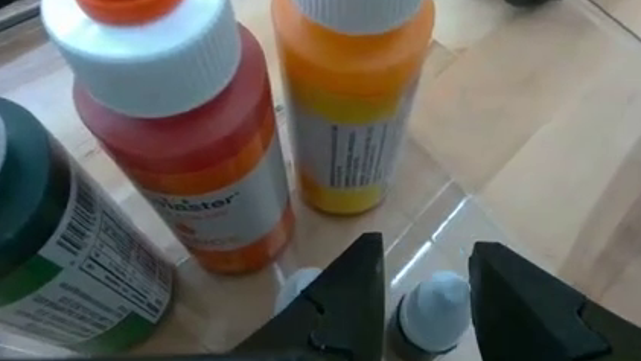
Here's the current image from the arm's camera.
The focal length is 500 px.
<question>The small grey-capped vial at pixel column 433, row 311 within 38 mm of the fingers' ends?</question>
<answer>Yes</answer>
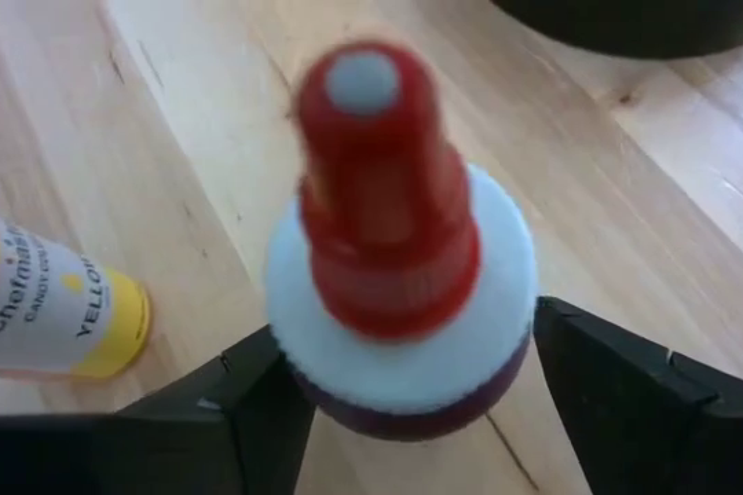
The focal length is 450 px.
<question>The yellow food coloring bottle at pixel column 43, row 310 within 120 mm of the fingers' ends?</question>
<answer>Yes</answer>
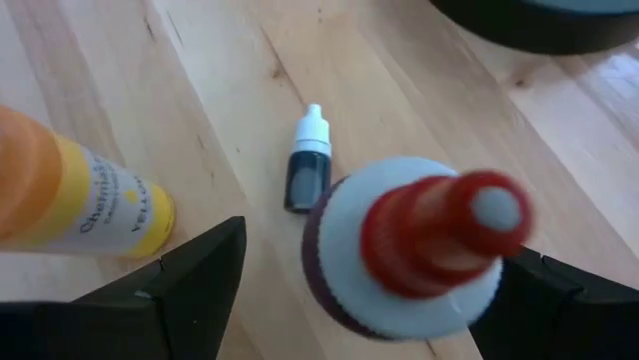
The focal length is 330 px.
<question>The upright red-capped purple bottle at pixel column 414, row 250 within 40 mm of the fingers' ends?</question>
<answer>No</answer>
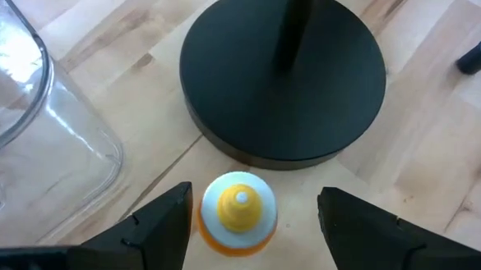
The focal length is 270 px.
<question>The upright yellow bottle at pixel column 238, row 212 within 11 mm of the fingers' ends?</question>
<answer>No</answer>
